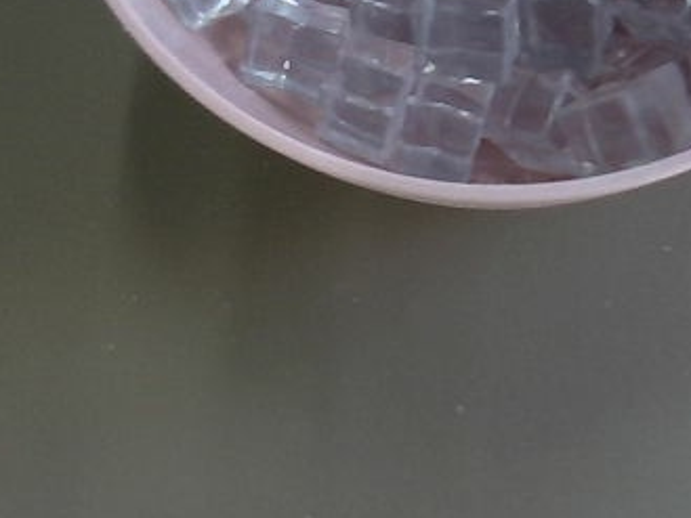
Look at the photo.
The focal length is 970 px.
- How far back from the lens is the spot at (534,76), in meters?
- Around 0.254 m.
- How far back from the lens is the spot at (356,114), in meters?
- Around 0.251 m.
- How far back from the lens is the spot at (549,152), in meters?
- Around 0.245 m.
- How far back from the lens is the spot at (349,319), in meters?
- Around 0.291 m.
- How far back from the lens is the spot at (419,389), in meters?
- Around 0.284 m.
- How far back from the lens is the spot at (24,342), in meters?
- Around 0.304 m.
